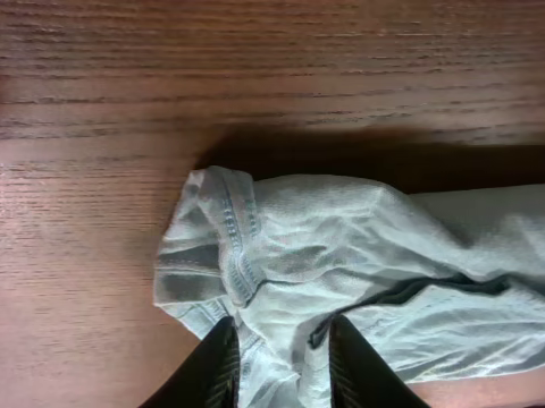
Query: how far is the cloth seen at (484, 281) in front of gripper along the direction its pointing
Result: 5.2 cm
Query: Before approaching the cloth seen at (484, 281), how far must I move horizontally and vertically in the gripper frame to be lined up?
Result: right 8.2 cm / down 2.3 cm
